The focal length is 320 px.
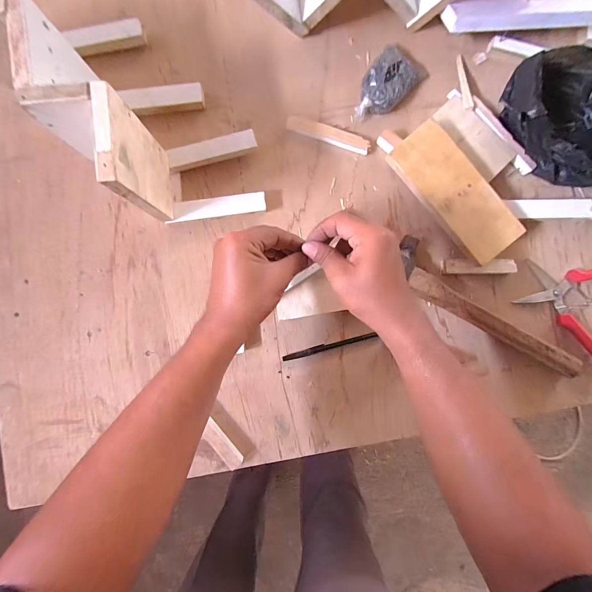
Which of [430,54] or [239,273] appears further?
[430,54]

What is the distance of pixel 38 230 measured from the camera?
17.33 inches

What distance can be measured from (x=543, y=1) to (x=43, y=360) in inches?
33.08

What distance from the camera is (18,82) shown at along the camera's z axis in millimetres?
287

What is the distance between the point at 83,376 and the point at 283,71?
20.49 inches

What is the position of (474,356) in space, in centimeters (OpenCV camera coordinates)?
(25.3, 8.6, 45.5)

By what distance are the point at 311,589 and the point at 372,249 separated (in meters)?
0.574

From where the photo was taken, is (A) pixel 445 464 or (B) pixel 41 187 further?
(B) pixel 41 187

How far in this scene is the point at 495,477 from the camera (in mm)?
268

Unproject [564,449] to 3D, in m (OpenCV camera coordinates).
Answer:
(0.978, 0.558, 1.166)

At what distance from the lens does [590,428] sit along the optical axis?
1162mm

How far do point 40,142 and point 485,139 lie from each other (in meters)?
0.625

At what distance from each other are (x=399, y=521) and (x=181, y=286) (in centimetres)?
119.8

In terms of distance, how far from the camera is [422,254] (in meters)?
0.480

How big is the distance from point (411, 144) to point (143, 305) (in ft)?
1.416

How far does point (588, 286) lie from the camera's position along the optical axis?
18.68 inches

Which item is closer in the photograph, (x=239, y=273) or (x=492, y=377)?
(x=239, y=273)

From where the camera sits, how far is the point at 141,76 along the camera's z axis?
451 millimetres

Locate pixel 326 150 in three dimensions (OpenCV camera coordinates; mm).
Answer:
(45, -212, 468)

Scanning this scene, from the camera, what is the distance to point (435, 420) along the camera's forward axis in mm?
297

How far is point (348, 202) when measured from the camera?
470mm
